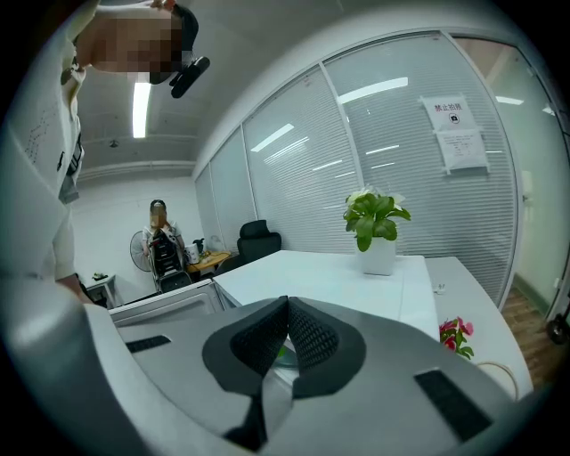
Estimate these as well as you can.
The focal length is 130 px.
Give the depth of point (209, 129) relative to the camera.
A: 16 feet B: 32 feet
A
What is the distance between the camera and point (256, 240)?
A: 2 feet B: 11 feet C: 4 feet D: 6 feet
B
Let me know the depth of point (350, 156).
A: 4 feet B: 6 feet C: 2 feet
B
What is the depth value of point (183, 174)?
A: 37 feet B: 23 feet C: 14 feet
B
